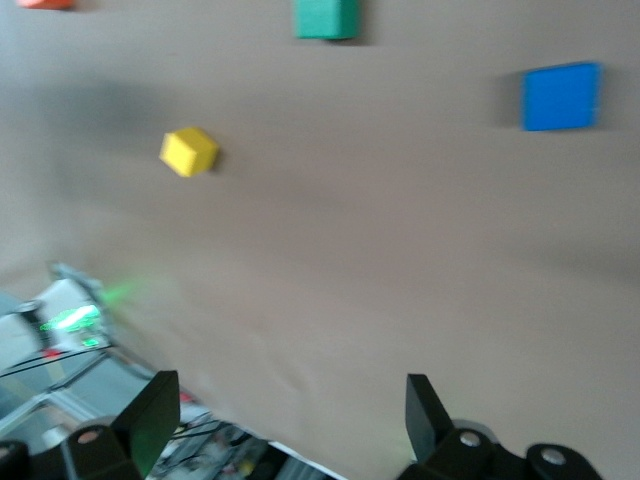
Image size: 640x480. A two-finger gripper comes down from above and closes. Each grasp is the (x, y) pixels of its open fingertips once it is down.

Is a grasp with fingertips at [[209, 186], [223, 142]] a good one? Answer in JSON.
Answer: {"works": false, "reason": "misses"}

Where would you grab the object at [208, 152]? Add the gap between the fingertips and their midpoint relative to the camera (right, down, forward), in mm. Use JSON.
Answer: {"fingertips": [[182, 124], [203, 175]], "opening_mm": 79, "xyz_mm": [-193, -136, 577]}

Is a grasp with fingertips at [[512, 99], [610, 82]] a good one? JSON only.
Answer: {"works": true}

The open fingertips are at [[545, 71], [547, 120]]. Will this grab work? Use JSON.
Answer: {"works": false, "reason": "too_narrow"}

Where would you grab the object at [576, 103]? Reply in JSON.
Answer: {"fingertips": [[512, 101], [610, 87]]}

